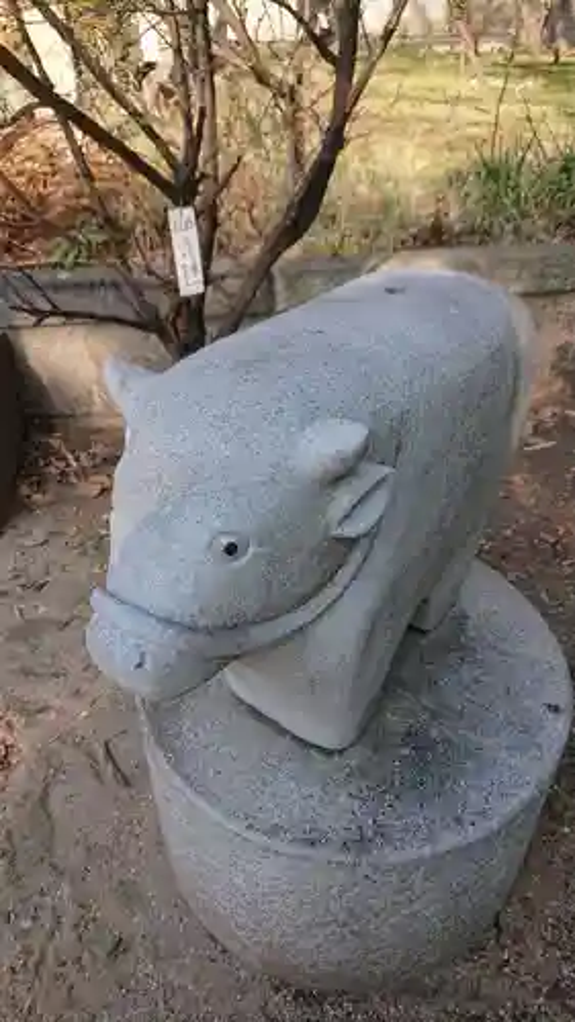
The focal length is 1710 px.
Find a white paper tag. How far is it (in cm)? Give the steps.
Position in the image: (187, 250)
Edges: (181, 207), (193, 293)
Size in pixels = sqrt((193 - 181)^2 + (293 - 207)^2) = 87 px
Real size: about 13.9 cm
Depth = focal length * real size / size in pixels = 1710 * 13.9 / 87 = 273.2 cm
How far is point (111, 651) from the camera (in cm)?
161.1
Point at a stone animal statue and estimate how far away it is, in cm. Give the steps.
Position in the image: (310, 495)
Edges: (142, 695), (490, 287)
Size in pixels = sqrt((490 - 142)^2 + (695 - 287)^2) = 536 px
Real size: about 52.9 cm
Depth = focal length * real size / size in pixels = 1710 * 52.9 / 536 = 168.8 cm
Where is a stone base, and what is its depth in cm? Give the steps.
Position in the image: (369, 802)
Edges: (193, 908), (569, 683)
Size in pixels = sqrt((569 - 193)^2 + (908 - 683)^2) = 438 px
Real size: about 52.0 cm
Depth = focal length * real size / size in pixels = 1710 * 52.0 / 438 = 203.0 cm
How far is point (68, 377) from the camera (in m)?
3.46
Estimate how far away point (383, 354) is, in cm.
175.0
